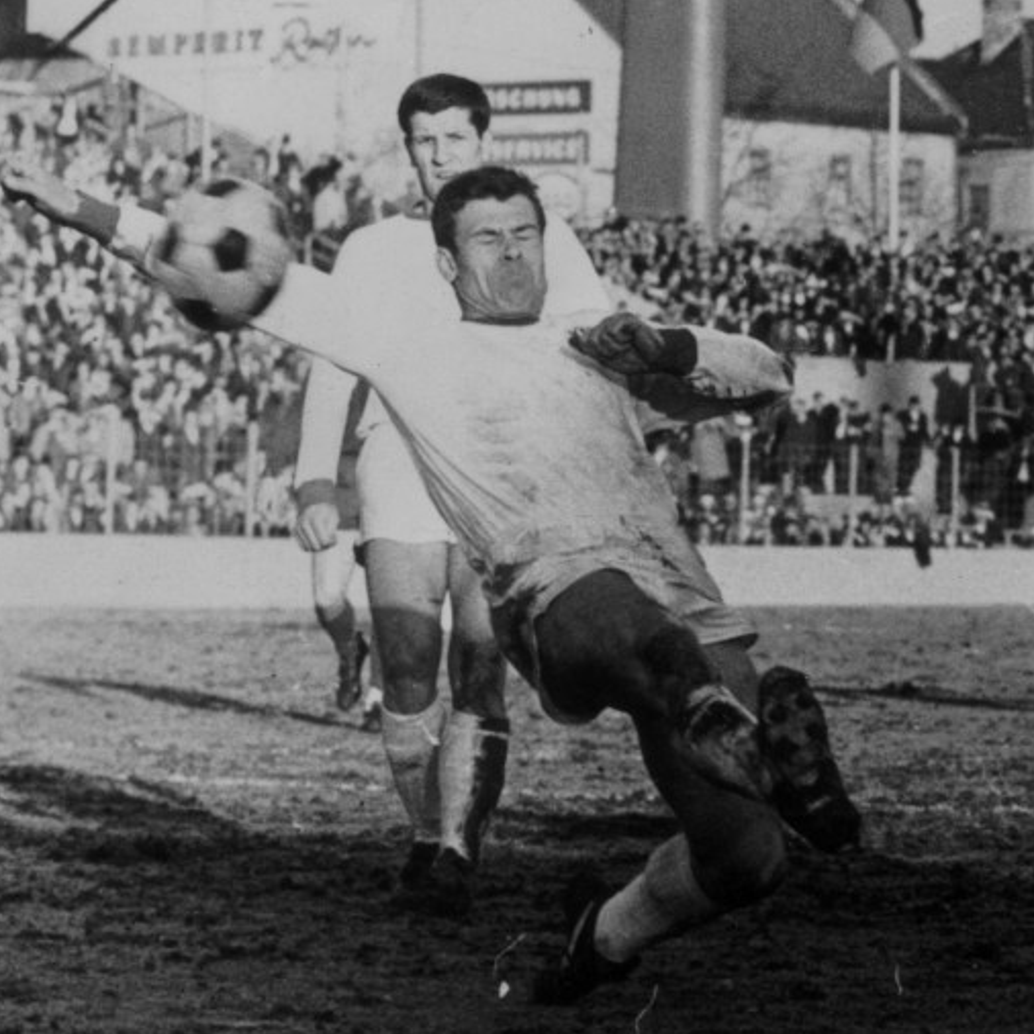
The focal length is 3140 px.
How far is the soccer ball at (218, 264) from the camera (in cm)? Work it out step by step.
Opposite edges: (219, 177), (218, 332)
Real size ≈ 31.5 cm
Size in pixels = √((219 - 218)² + (332 - 177)²) = 155 px
Distance = focal length · real size / size in pixels = 3140 · 31.5 / 155 = 638.1 cm
